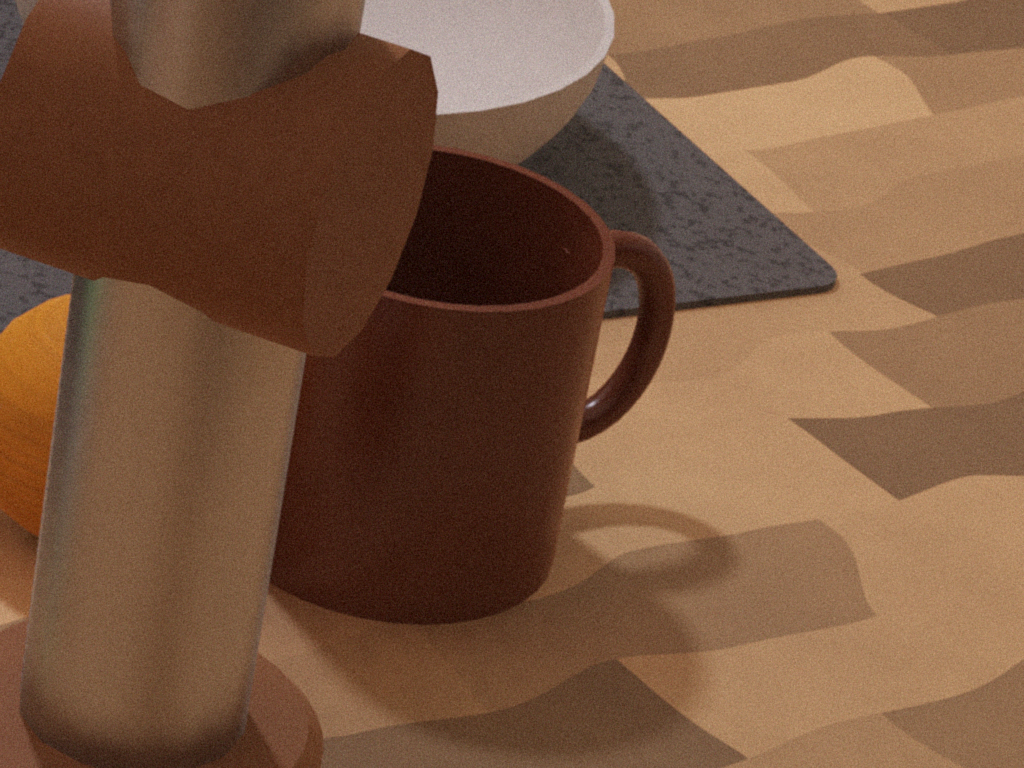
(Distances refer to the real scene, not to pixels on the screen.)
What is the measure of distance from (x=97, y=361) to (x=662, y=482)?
29.4 centimetres

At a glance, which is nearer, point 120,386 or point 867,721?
point 120,386

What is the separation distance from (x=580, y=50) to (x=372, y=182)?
16.49 inches

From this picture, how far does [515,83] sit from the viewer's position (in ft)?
4.101

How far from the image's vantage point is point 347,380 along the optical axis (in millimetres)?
984

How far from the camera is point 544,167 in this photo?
4.102 ft

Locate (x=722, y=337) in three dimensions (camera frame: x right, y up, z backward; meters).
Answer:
(0.062, 0.014, -1.178)

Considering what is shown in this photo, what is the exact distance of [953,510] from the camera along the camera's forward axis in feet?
3.647

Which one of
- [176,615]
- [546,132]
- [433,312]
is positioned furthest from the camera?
[546,132]

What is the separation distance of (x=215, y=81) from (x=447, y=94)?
0.466 metres

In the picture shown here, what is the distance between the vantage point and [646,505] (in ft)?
3.563

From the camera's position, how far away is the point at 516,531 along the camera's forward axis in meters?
1.014

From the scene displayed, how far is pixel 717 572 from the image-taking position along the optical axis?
1062 millimetres

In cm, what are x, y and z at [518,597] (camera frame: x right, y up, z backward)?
(0.2, -5.5, -103.0)

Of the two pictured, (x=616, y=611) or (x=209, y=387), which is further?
(x=616, y=611)

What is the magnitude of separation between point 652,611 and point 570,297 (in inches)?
3.90

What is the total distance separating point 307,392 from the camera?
0.992 m
